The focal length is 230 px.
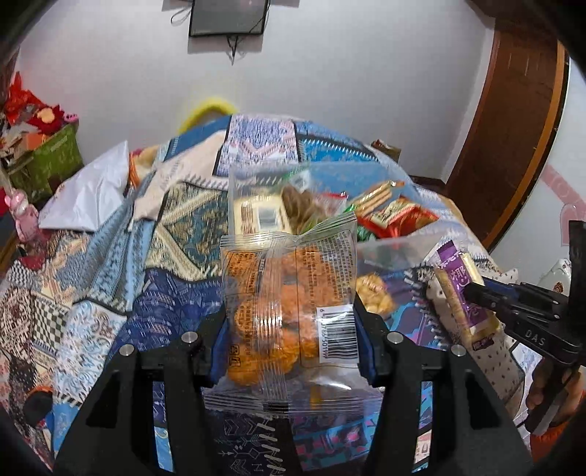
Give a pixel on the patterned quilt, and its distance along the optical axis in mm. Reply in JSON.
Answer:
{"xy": [175, 293], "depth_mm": 223}

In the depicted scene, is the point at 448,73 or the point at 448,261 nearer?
the point at 448,261

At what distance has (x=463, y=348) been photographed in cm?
6.1

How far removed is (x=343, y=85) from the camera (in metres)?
1.155

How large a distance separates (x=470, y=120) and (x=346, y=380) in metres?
2.322

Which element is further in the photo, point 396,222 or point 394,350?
point 396,222

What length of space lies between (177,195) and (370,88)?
1.432 m

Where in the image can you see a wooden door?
[513,128]

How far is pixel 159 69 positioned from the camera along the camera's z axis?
82.0cm

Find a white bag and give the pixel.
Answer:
(91,190)

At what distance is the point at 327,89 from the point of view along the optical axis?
3.822ft

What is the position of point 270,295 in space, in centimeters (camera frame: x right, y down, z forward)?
(-1.1, 2.6, 9.7)

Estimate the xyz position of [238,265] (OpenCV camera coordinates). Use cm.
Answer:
(-2.8, 1.5, 11.1)

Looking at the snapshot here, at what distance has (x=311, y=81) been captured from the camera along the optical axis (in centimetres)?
111.3

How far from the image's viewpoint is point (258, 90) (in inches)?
43.09

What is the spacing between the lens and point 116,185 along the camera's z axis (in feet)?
1.827

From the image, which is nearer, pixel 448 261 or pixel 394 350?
pixel 394 350

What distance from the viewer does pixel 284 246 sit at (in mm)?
117

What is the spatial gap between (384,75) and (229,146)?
1348 mm

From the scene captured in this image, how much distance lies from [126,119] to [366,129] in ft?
5.274
